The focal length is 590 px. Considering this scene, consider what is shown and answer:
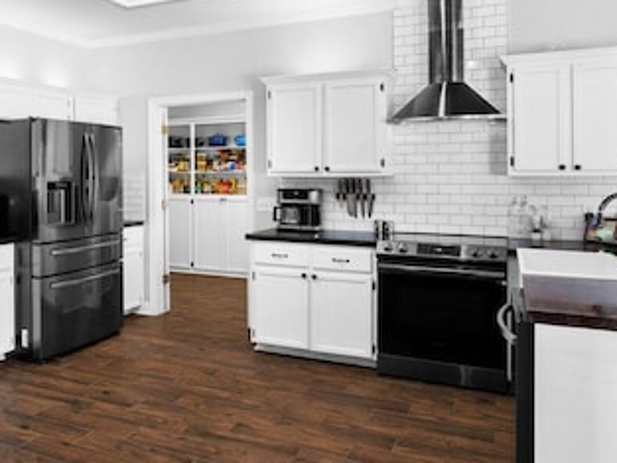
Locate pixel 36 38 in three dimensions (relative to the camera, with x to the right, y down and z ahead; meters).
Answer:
(-2.50, -1.77, 4.98)

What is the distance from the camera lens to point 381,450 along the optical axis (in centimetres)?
313

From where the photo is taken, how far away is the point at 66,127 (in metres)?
4.17

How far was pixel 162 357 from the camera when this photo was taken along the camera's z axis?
4.35 m

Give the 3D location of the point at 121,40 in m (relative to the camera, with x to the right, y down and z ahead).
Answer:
(-1.84, -1.88, 5.45)

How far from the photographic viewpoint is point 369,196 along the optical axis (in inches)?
188

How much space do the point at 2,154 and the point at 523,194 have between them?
3.80 m

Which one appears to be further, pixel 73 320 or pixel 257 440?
pixel 73 320

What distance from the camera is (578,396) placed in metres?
2.21

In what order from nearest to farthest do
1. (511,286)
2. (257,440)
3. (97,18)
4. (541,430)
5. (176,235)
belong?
1. (541,430)
2. (257,440)
3. (511,286)
4. (97,18)
5. (176,235)

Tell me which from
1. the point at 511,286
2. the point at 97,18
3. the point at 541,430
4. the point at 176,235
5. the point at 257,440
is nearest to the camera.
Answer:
the point at 541,430

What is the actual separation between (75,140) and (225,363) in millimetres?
2004

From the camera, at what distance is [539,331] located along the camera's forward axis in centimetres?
225

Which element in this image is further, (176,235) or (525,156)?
(176,235)

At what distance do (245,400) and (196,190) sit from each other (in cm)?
475

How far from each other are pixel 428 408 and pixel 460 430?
298 mm

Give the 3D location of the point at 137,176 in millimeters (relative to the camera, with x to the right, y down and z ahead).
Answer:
(-1679, -540, 5541)

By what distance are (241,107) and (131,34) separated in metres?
2.38

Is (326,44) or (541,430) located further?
(326,44)

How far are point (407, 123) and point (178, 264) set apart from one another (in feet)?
14.9

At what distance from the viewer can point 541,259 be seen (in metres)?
3.38

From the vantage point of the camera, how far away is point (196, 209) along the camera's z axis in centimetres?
795

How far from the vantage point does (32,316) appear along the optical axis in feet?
13.4
